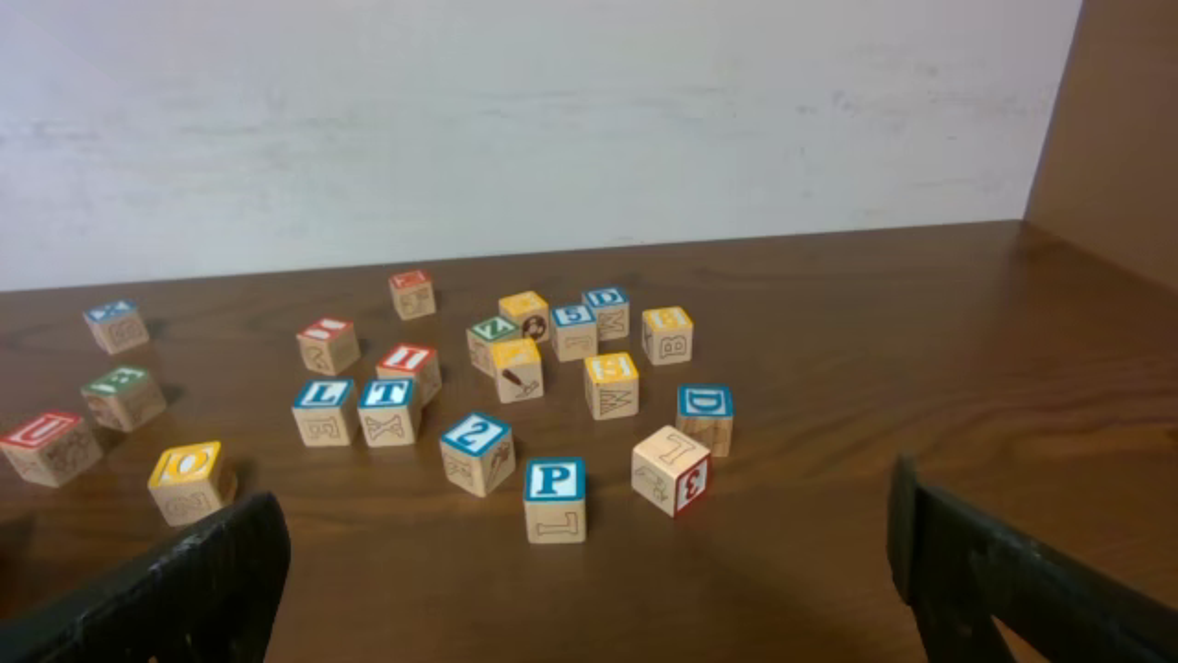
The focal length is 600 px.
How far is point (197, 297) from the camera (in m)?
0.559
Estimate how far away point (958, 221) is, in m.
0.658
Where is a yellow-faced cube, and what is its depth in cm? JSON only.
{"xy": [194, 485], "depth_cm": 31.1}
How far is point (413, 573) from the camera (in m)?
0.291
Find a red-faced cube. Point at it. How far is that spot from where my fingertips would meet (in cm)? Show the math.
Where the fingertips would meet: pixel (582, 548), depth ≈ 9.5 cm
Red-faced cube: pixel (411, 361), depth ≈ 39.7 cm
Forward = object depth - fingertip depth = 39.7 - 9.5 = 30.2 cm
Right of the fingertips ≈ -11.4 cm
Down from the fingertips ≈ -1.3 cm
Straight-line distance = sqrt(forward^2 + right^2 + down^2) = sqrt(30.2^2 + (-11.4)^2 + (-1.3)^2) = 32.3 cm
